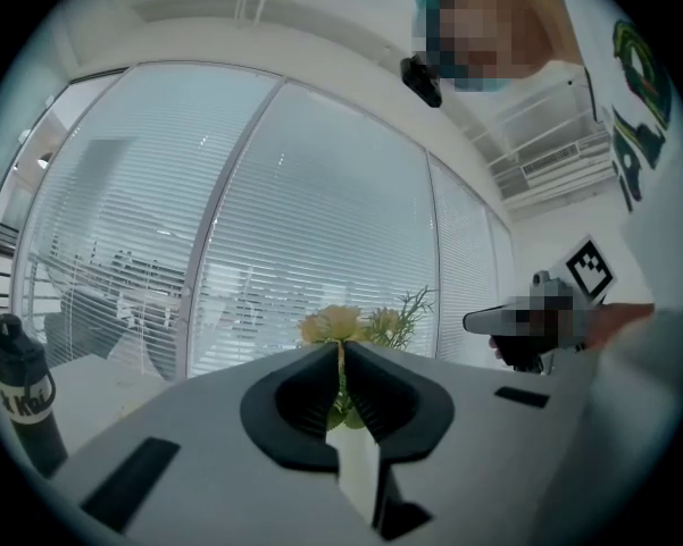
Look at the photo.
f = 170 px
[request] From this vantage point, how far off is point (x=260, y=293)? Measure in cm. Roughly is fine. Return JSON.
[reply] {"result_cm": 50}
[request] Could you estimate how far point (x=482, y=240) is from the camera? Measure in cm. Roughly is fine. Return JSON.
[reply] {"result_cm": 127}
[request] Farther one, point (x=335, y=233) or point (x=474, y=258)? Return JSON.
[reply] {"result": "point (x=474, y=258)"}
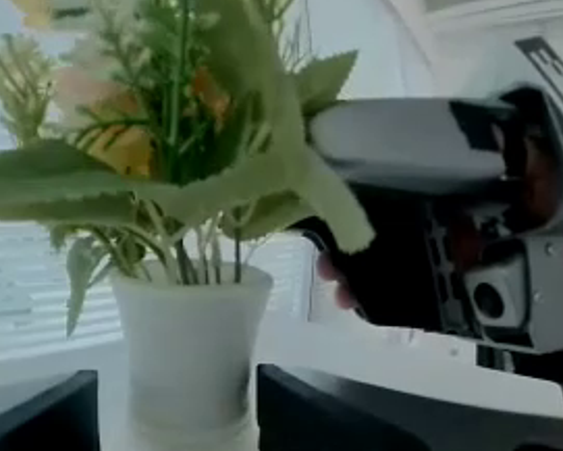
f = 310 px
[request] From this vantage point, how far off is point (x=55, y=329)? Measure in cm. Roughly is fine. Return JSON.
[reply] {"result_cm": 38}
[request] Could you estimate how far point (x=94, y=316) is from the camera? Measure in cm. Roughly is fine. Return JSON.
[reply] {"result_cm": 44}
[request] Farther one, point (x=15, y=229) or point (x=439, y=63)? Return JSON.
[reply] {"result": "point (x=439, y=63)"}
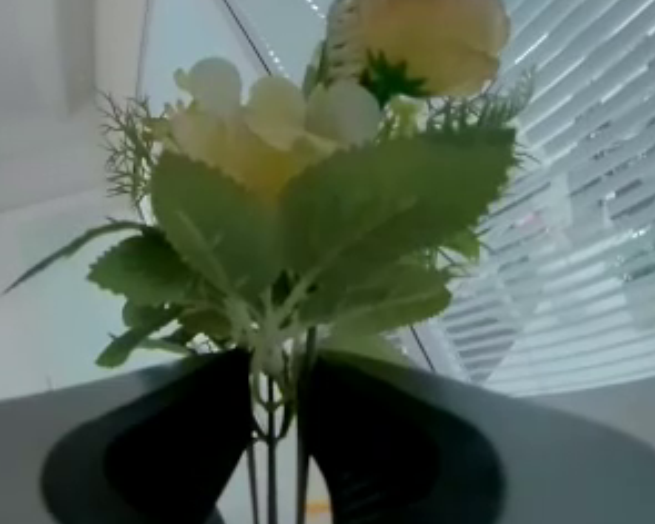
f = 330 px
[request] From this vantage point, how far off is point (x=63, y=234)? Measure in cm. Roughly is fine. Return JSON.
[reply] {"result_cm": 198}
[request] Could you estimate how far point (x=227, y=54) is from the camera? Measure in cm. Roughly is fine. Return JSON.
[reply] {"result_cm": 68}
[request] Farther one, point (x=96, y=129) or point (x=585, y=363)? Return JSON.
[reply] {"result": "point (x=96, y=129)"}
